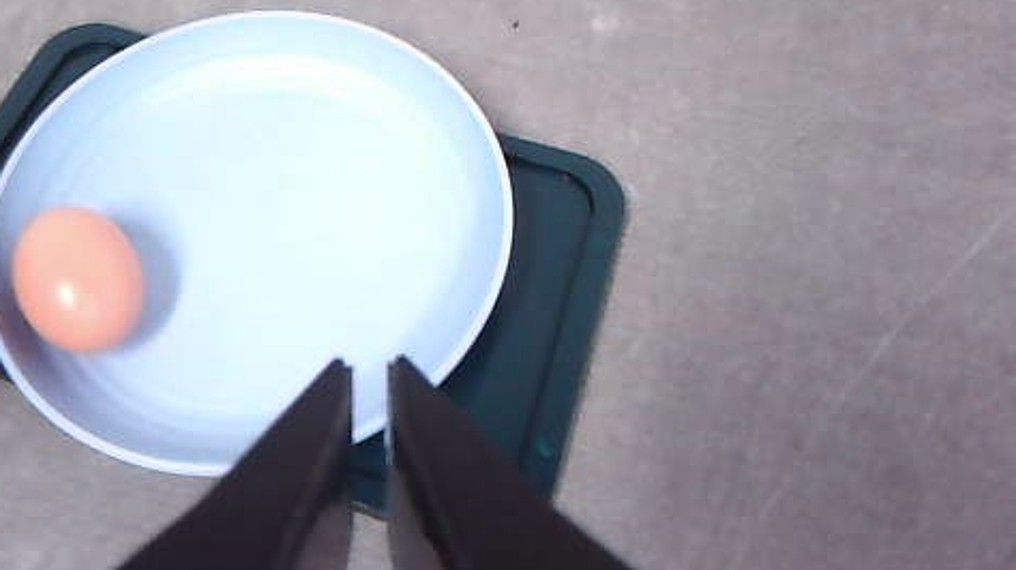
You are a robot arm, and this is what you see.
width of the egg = 4.4 cm.
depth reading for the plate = 39.7 cm.
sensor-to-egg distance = 33.7 cm.
